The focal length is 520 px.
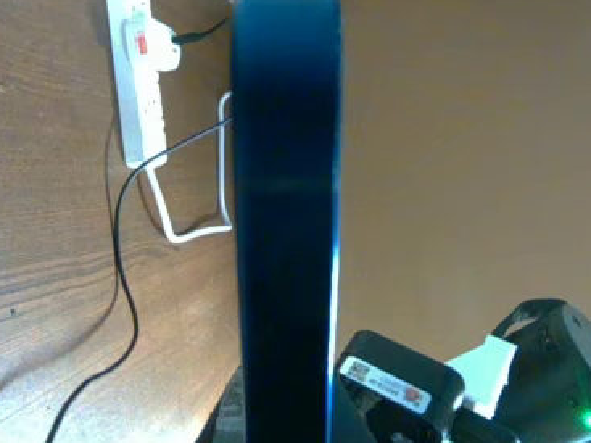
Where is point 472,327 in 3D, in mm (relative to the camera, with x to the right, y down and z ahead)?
(317, 190, 943)

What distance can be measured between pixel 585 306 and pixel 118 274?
2.542 ft

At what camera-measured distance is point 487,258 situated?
0.929 metres

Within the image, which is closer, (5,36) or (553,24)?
(5,36)

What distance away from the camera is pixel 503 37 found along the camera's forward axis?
0.896 meters

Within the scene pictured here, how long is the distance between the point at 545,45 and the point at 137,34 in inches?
27.37

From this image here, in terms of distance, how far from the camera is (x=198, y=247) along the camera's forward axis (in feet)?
2.392

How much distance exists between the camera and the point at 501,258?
3.031 ft

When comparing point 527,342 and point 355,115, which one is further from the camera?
point 355,115

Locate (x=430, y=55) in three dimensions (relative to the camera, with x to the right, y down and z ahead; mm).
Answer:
(241, -296, 925)

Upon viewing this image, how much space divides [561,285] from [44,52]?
85.7 centimetres

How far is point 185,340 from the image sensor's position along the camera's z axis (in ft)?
2.186

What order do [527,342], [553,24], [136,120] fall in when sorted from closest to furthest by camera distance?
[527,342], [136,120], [553,24]

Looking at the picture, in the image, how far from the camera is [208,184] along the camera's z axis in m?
0.784

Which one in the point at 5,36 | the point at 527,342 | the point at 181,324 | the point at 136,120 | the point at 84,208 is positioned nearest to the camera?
the point at 527,342

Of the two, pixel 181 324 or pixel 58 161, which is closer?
pixel 58 161

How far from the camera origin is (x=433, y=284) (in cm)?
95.4

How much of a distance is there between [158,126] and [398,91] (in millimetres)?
510

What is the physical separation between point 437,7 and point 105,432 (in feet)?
2.747

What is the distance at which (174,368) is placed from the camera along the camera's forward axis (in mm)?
630

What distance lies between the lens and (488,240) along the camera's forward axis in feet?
3.039

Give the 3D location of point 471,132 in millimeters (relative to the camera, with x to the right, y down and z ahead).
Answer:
(309, -156, 918)

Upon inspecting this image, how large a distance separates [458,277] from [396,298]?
4.56 inches
